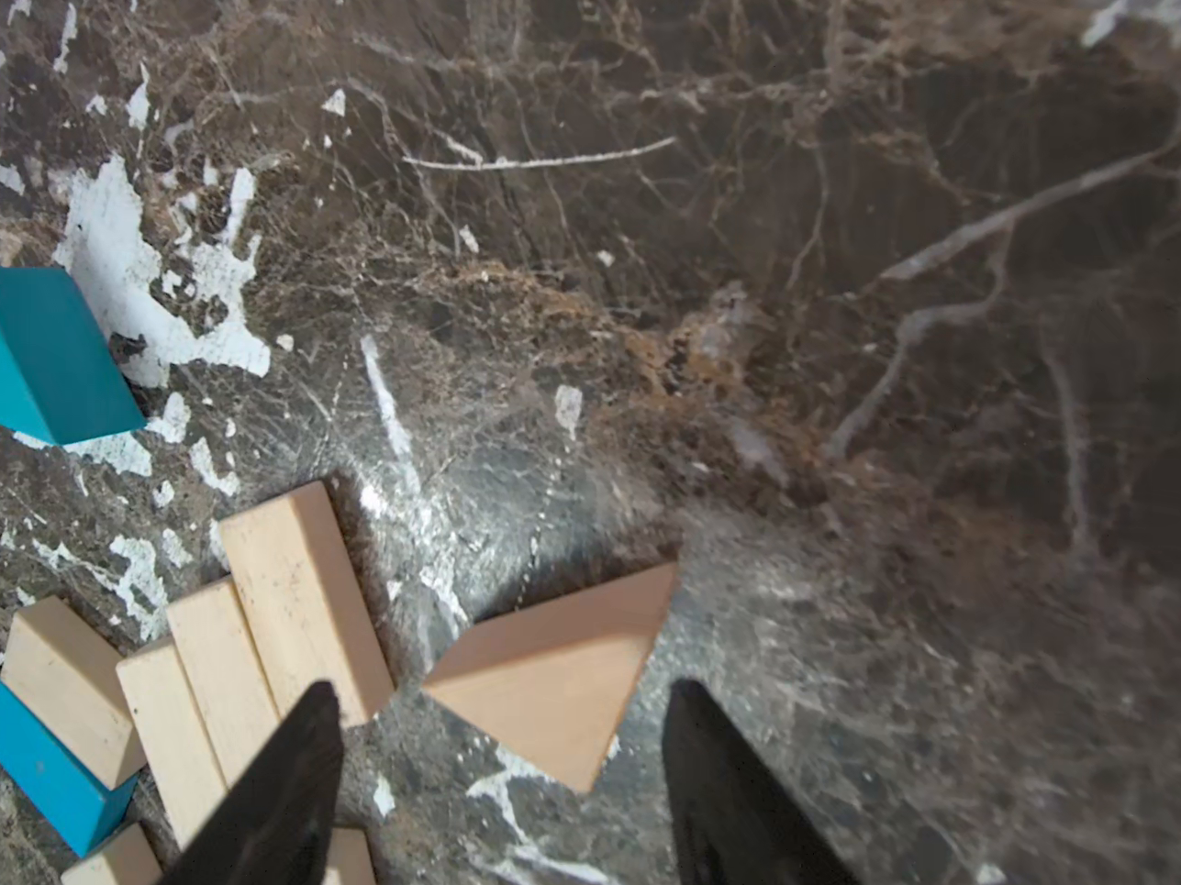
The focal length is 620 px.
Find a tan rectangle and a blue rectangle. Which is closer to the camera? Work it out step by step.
Tan rectangle: at (313, 630), depth ≈ 16.4 cm
Blue rectangle: at (80, 806), depth ≈ 21.0 cm
Compare the depths: 16.4 < 21.0
Closer: tan rectangle
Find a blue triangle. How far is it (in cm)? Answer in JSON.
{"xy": [43, 374], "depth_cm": 18.0}
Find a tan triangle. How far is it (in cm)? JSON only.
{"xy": [539, 676], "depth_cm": 12.5}
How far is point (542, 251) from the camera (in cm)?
14.5
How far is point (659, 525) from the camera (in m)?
0.142
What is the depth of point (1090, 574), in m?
0.114
